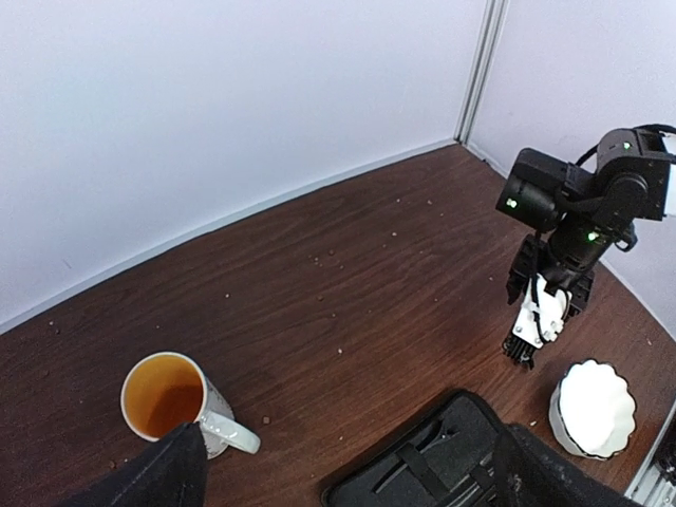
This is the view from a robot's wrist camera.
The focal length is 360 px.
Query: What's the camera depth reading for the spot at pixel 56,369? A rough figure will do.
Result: 15 inches.
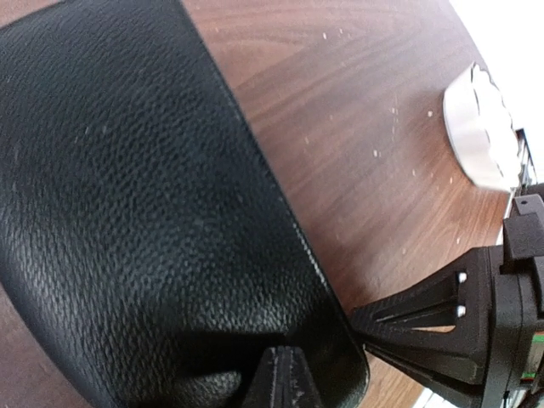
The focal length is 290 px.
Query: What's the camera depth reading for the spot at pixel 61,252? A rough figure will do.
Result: 3 inches.
